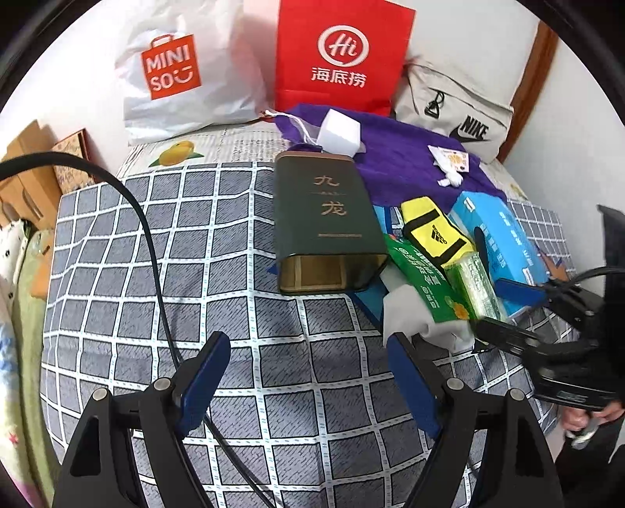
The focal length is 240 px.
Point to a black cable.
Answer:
[154, 255]

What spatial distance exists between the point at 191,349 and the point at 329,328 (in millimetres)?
109

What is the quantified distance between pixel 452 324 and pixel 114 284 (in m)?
0.29

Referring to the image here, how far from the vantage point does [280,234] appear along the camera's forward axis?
16.1 cm

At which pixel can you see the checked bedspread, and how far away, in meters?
(234, 242), 0.212 meters

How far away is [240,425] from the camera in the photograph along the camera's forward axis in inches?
5.41

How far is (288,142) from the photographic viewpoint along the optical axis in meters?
0.33

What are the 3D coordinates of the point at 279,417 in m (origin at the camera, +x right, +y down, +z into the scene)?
(-0.020, 0.101, 0.143)

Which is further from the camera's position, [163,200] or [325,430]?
[163,200]

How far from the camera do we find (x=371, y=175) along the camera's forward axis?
24.2 cm

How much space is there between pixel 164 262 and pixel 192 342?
0.276 ft

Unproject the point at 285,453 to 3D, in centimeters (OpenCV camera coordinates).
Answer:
(-1.6, 12.5, 13.1)

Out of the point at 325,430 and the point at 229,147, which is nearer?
the point at 325,430

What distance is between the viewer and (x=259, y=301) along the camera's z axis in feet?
0.61

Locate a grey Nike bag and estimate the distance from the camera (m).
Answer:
[457,113], 0.338 m

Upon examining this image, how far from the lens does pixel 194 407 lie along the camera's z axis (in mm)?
68

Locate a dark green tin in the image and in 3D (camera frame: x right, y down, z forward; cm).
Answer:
[324,219], at (1.1, -3.7, 16.6)

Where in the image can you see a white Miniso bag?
[180, 74]

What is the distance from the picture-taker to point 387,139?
36.5cm

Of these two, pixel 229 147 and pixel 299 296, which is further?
pixel 229 147

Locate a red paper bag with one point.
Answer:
(340, 59)

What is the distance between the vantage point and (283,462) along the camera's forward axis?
0.13 metres

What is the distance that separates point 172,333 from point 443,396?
7.34 inches
